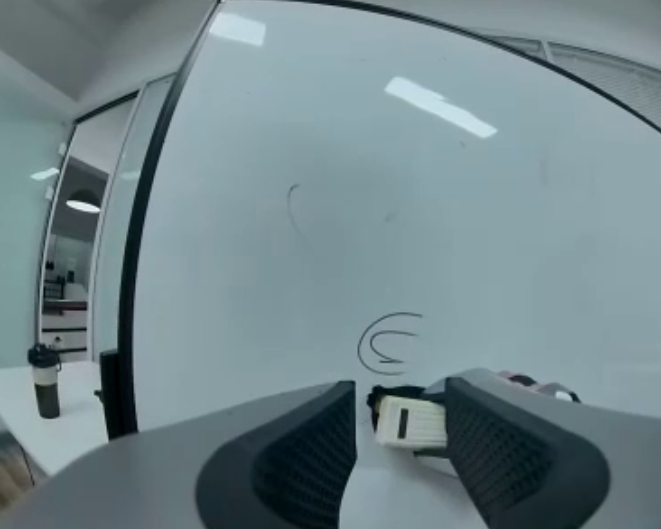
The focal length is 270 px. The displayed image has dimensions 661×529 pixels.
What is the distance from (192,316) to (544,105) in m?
0.639

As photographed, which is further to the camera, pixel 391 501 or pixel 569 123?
pixel 569 123

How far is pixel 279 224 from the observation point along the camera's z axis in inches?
12.55

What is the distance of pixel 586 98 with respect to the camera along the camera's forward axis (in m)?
0.359

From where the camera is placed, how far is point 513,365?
30.3 centimetres

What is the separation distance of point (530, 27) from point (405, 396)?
155.9 centimetres

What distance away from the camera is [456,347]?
0.306 meters

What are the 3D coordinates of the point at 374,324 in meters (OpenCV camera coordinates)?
(0.049, 0.069, 0.308)

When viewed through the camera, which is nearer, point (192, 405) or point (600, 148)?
point (192, 405)

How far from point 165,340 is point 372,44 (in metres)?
0.494

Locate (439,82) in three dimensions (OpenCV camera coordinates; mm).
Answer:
(156, -284, 347)

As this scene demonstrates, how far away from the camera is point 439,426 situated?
256 millimetres

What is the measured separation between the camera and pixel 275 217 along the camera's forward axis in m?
0.320

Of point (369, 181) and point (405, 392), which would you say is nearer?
point (405, 392)

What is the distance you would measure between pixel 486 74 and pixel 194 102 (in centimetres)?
45.8

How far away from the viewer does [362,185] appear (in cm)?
32.6

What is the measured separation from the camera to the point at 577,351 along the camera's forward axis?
30.5 cm

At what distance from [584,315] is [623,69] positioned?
144.1 centimetres

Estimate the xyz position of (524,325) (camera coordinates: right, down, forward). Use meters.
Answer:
(0.261, 0.089, 0.309)

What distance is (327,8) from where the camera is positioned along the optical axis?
357 mm

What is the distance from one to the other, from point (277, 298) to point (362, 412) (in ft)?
0.534
